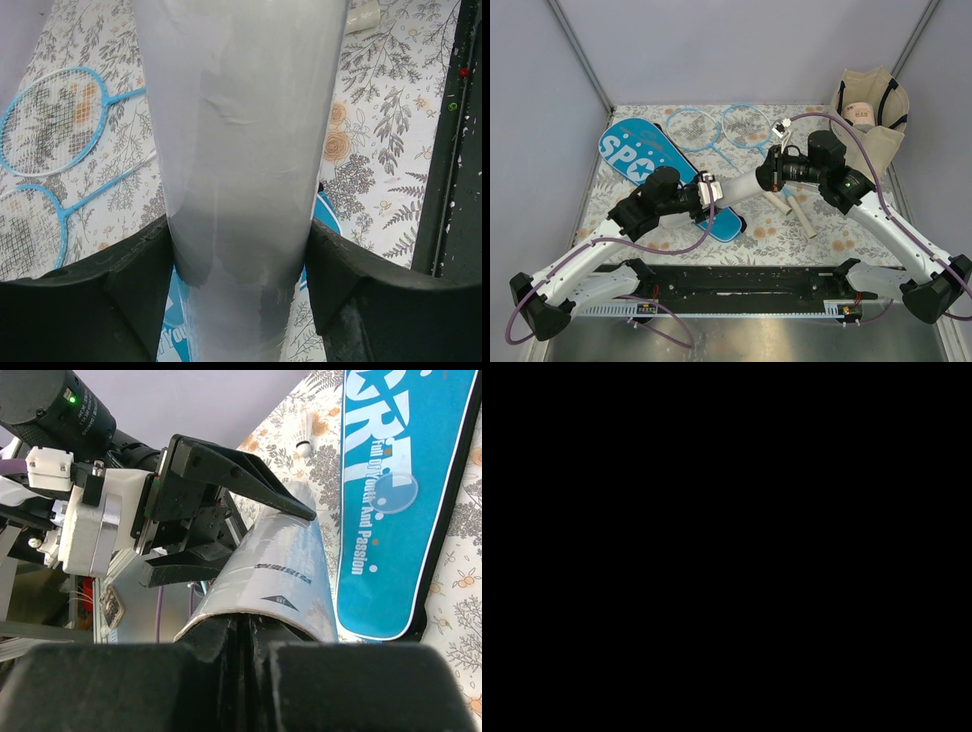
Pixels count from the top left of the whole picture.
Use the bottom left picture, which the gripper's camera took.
### Let's figure out how wide the cover at (399, 498) is. I need it in metres. A rough figure will do. Digits only.
0.06

